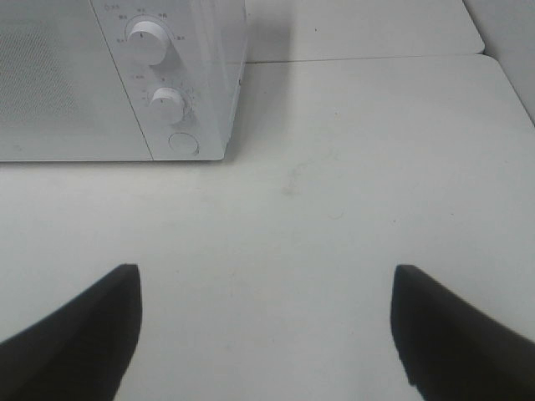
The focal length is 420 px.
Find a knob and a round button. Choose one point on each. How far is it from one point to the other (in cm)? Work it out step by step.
Knob: pixel (149, 42), depth ~ 39.4 cm
Round button: pixel (182, 142), depth ~ 51.0 cm
Gap across the image ~ 8.3 cm
Depth gap = 51.0 - 39.4 = 11.6 cm
Total distance = sqrt(gap across the image**2 + depth gap**2) = sqrt(8.3**2 + 11.6**2) = 14.3 cm
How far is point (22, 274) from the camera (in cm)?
45.7
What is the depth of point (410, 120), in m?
0.58
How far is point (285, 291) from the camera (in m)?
0.42
